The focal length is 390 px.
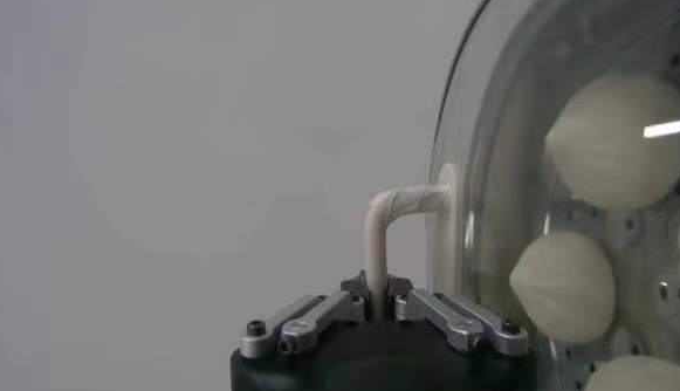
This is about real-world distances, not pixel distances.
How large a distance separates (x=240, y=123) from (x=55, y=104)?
9.55 inches

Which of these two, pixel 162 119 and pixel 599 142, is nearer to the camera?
pixel 599 142

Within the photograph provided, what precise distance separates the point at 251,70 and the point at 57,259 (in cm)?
34.4

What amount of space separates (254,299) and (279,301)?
0.103ft

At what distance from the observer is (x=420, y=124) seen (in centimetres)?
50.2

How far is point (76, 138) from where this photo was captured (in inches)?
19.86

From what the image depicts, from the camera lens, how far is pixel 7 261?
1.638 ft

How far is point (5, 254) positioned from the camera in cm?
50.0

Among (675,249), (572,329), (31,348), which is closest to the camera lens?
(675,249)

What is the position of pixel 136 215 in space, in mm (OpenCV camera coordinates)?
(-261, 26, 499)

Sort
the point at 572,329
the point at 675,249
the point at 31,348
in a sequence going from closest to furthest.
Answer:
the point at 675,249, the point at 572,329, the point at 31,348

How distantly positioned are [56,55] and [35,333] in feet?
1.169

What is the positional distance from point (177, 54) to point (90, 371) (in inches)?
16.45

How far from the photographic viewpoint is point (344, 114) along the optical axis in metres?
0.504

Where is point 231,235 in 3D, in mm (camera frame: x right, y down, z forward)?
(-139, 52, 497)

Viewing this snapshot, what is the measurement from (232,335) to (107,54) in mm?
400

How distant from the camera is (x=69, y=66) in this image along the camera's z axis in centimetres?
51.0

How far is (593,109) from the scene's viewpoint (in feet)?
0.646

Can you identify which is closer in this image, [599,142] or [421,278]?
[599,142]

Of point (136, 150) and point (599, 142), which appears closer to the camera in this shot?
point (599, 142)

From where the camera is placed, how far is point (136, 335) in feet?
1.609

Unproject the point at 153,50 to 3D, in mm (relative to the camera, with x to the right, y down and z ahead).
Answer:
(-245, -190, 509)

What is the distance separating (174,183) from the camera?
1.643 ft
